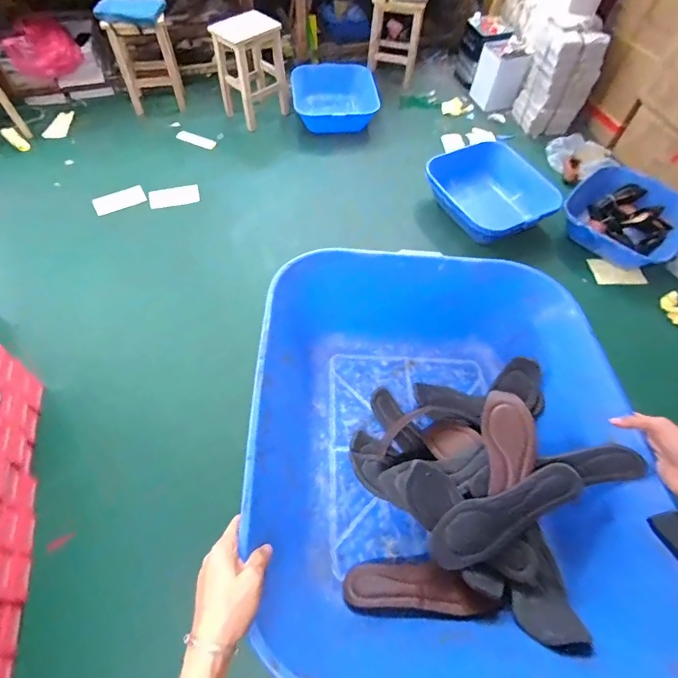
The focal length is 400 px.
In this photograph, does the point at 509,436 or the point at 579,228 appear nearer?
the point at 509,436

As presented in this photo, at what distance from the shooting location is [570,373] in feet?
2.131

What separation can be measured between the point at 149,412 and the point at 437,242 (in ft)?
5.039

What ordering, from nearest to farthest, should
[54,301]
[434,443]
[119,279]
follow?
[434,443]
[54,301]
[119,279]

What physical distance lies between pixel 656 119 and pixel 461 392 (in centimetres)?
213.5

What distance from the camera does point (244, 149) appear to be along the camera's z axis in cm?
222.3

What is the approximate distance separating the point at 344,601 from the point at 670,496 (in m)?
0.422

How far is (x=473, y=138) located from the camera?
2.319m

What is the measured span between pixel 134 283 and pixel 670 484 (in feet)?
6.208

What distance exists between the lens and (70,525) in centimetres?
130.9

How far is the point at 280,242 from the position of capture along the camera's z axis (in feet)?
6.595

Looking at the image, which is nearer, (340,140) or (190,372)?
(190,372)

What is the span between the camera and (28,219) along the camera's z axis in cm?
190.4

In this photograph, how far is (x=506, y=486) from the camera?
1.821ft

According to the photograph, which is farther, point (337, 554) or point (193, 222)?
point (193, 222)

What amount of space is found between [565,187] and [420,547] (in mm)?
2055

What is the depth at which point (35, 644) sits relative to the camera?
3.776 feet

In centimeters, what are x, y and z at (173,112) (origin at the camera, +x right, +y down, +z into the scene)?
(-102.5, -140.0, 239.8)

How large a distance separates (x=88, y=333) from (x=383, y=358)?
4.497 ft

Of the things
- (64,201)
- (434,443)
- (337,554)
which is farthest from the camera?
(64,201)

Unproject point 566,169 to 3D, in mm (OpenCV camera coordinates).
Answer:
(1132, -846, 1964)

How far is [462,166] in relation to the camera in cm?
198.6

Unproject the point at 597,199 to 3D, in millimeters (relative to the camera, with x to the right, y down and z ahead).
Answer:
(1257, -684, 1926)
